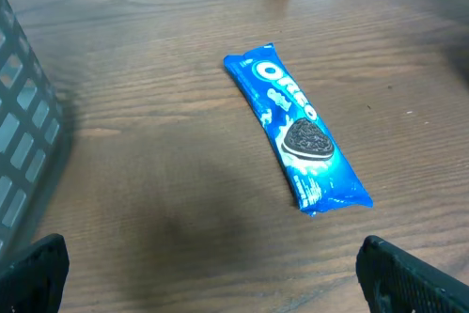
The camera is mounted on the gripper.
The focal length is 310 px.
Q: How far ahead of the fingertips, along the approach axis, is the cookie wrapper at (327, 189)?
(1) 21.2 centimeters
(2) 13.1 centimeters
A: 2
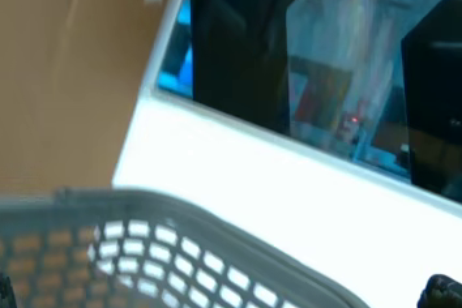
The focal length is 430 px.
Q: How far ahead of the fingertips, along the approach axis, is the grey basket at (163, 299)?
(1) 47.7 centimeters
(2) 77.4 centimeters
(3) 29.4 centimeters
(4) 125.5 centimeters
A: 3
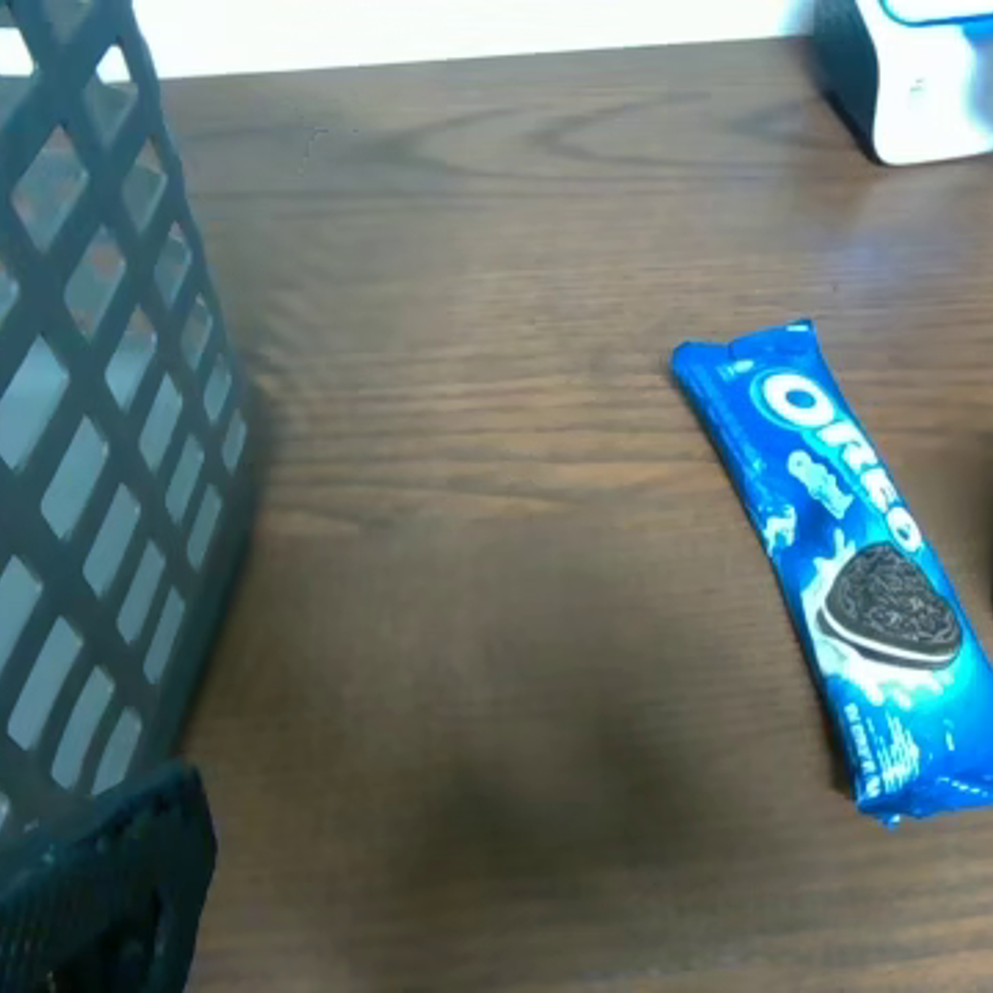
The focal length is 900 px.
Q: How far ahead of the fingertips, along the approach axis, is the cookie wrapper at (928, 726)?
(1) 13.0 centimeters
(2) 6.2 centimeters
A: 1
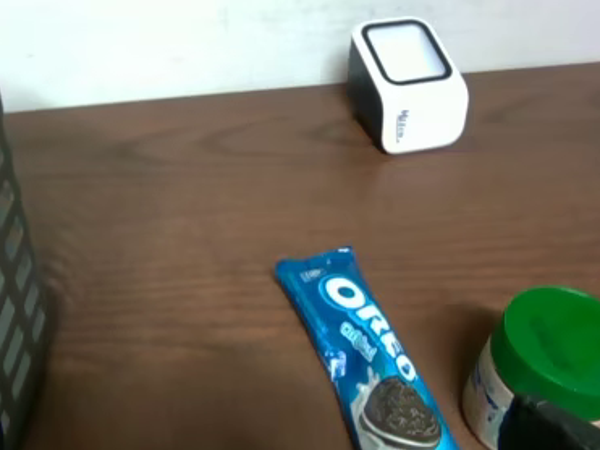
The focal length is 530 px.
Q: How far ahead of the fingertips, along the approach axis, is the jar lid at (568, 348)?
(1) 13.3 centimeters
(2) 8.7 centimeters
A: 1
